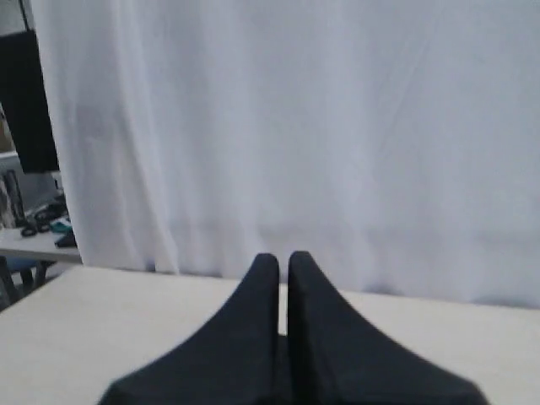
Prompt: Range to point <502, 72>?
Response: 588 millimeters

Prompt: depth of point <373, 299>
Response: 736 millimeters

Prompt: What's the length of the vector from point <426, 97> to point <502, 72>?
Response: 103 millimeters

Prompt: Is point <108, 223> located more distant from the camera compared to point <310, 326>? (yes/no)
Response: Yes

Prompt: How far is point <426, 97> from me, looking through this camera?
Response: 636 millimeters

Prompt: Please report the distance between the lens and point <126, 275>.
Response: 911 millimeters

Prompt: How far is point <310, 326> from point <373, 299>?
Response: 705 millimeters

Prompt: Is point <290, 210> less than 590 millimeters out from the lens? (yes/no)
Response: No

